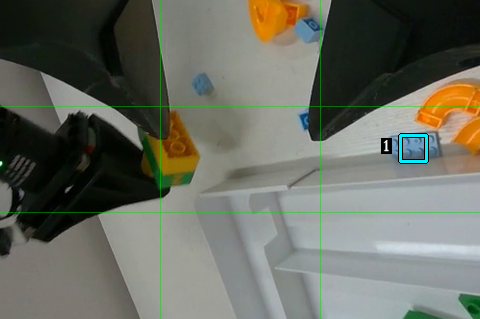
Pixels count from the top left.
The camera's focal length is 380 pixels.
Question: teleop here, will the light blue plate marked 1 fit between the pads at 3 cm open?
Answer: Yes

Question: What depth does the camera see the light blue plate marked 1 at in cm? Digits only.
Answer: 25.8

